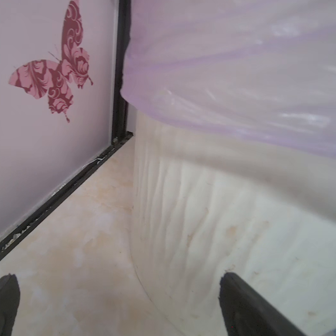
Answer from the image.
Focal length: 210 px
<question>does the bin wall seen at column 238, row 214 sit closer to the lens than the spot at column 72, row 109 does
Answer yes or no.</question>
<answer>yes</answer>
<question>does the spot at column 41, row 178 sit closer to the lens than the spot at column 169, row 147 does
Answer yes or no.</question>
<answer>no</answer>
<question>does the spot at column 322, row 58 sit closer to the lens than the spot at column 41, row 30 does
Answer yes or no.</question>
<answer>yes</answer>
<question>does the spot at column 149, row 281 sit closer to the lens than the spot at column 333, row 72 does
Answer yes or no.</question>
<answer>no</answer>
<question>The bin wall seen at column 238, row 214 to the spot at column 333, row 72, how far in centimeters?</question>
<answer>7.3 cm</answer>
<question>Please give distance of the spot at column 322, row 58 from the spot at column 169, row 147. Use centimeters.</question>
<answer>7.7 cm</answer>
